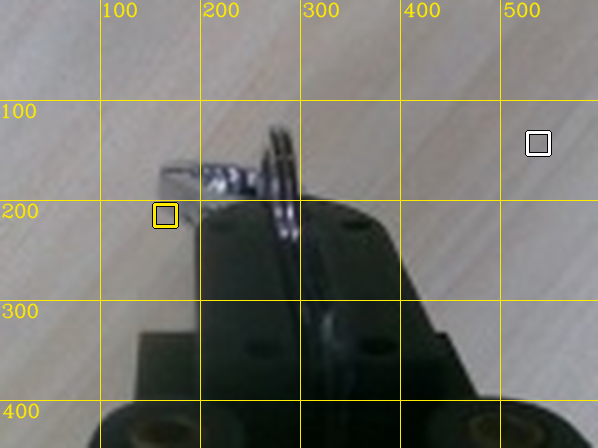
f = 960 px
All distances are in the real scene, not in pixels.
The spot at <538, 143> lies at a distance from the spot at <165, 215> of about 8.6 centimeters.
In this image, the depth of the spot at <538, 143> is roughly 22.5 centimeters.
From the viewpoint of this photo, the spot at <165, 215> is 21.1 centimeters away.
